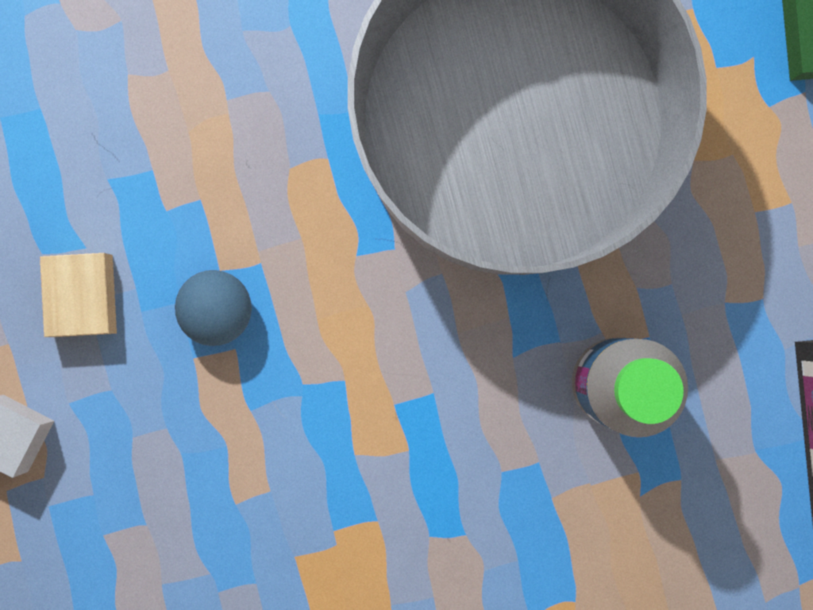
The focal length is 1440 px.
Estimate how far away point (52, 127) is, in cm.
77.7
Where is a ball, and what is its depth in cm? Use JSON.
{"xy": [213, 307], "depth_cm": 73.6}
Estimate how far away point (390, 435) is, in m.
0.77
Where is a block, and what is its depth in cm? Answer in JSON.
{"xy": [78, 295], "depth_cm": 75.3}
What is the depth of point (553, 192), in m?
0.77
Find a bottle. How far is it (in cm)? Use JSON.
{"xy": [630, 385], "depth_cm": 66.5}
